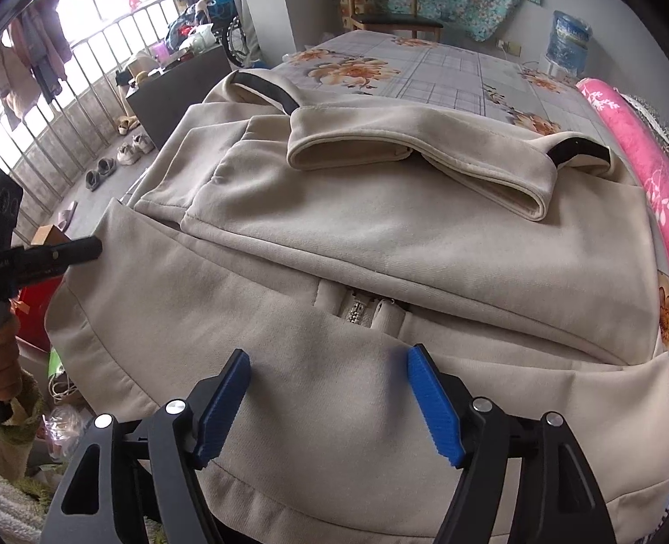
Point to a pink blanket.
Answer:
[631, 145]

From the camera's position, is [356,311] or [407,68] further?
[407,68]

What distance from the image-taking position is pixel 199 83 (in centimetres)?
102.4

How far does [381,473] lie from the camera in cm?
9.1

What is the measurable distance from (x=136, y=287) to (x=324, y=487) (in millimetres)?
160

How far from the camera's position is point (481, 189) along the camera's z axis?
0.15 m

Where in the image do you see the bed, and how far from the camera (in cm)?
(463, 74), 30.1 cm

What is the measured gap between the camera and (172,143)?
0.22m

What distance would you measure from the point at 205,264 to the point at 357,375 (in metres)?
0.10

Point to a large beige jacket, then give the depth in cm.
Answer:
(374, 238), 13.7 cm

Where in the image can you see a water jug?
(568, 38)

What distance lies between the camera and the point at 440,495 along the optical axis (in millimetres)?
81

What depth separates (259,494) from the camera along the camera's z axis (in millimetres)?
87

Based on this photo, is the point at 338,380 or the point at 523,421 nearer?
the point at 523,421

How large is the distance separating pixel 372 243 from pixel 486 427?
9.8 centimetres

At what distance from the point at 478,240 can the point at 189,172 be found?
209 mm

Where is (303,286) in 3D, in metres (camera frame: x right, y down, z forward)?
(-0.015, 0.007, 0.134)

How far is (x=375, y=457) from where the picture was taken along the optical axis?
0.310 feet

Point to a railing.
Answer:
(85, 92)

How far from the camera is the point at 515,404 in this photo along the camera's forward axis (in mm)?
94

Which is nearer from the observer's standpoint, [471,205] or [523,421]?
[523,421]

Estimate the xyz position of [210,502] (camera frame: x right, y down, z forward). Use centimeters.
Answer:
(-5.6, 10.4, 8.2)
